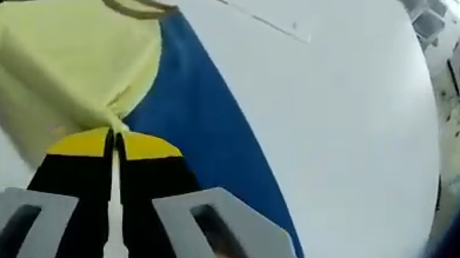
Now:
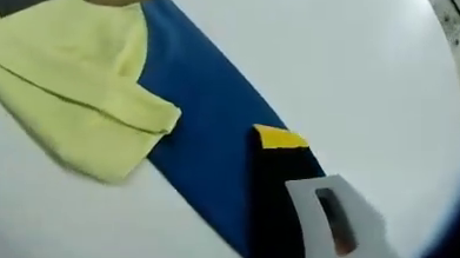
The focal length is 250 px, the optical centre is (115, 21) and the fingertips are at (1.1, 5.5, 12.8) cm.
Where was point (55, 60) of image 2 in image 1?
[65, 60]
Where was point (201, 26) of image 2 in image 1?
[213, 56]
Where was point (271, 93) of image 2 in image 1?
[267, 138]
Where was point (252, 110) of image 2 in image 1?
[245, 150]
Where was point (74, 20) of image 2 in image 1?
[92, 23]
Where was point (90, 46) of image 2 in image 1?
[102, 52]
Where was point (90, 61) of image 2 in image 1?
[100, 68]
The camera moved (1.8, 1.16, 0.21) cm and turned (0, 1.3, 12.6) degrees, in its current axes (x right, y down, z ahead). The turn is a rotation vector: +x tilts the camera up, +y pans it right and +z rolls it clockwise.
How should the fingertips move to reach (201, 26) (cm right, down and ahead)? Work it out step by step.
In image 1: (213, 56)
Lens distortion: too large to triangulate
Estimated depth ≈ 32.0 cm
Right of the camera ≈ 11.5 cm
Down from the camera ≈ 0.7 cm
Offset = (right, down, depth) − fingertips = (11.5, 0.7, 32.0) − (1.1, 5.5, 12.8) = (10.4, -4.8, 19.2) cm
Would the fingertips close on that exact spot? no
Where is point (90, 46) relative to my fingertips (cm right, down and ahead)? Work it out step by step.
In image 1: (102, 52)
Lens distortion: too large to triangulate
Estimated depth ≈ 32.0 cm
Right of the camera = (x − centre x) × depth ÷ focal length = (90 − 115) × 32.0 ÷ 250 = -3.2 cm
Down from the camera = (y − centre y) × depth ÷ focal length = (46 − 21) × 32.0 ÷ 250 = 3.2 cm
Offset = (right, down, depth) − fingertips = (-3.2, 3.2, 32.0) − (1.1, 5.5, 12.8) = (-4.3, -2.3, 19.2) cm
Would the fingertips close on that exact spot? no
